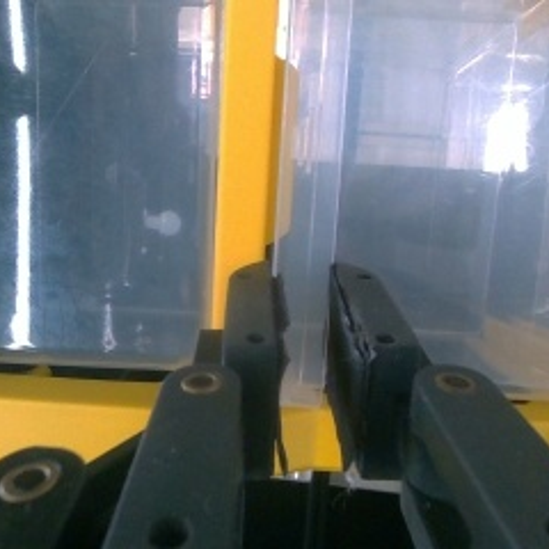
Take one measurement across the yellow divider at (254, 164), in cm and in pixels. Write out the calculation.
True size ≈ 1.1 cm
Opposite edges: (218, 163), (276, 166)
Size in the image = √((276 − 218)² + (166 − 163)²) = 58 px
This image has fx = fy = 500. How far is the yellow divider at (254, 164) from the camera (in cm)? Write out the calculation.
Depth = focal length × true size ÷ size in the image = 500 × 1.1 ÷ 58 = 9.5 cm
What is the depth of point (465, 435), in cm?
6.1
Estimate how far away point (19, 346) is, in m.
0.103
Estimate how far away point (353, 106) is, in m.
0.098
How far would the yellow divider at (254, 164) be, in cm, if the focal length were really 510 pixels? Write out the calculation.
Depth = focal length × true size ÷ size in the image = 510 × 1.1 ÷ 58 = 9.7 cm
